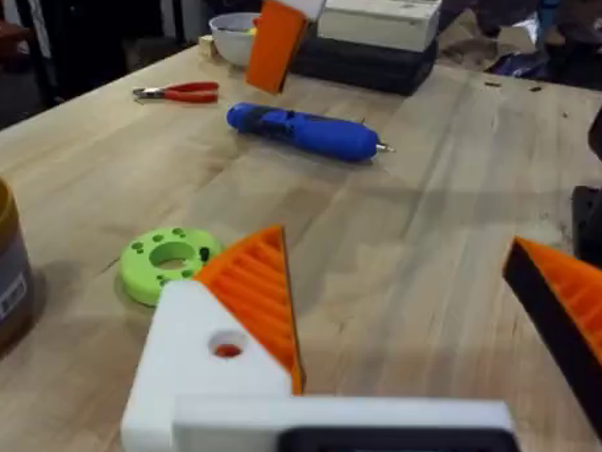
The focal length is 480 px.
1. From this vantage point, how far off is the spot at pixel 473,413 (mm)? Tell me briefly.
Its depth is about 104 millimeters.
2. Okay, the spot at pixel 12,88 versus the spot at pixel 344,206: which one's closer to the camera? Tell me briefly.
the spot at pixel 344,206
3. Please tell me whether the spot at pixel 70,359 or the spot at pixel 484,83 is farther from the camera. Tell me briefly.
That would be the spot at pixel 484,83.
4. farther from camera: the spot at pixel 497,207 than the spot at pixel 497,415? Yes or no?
Yes.
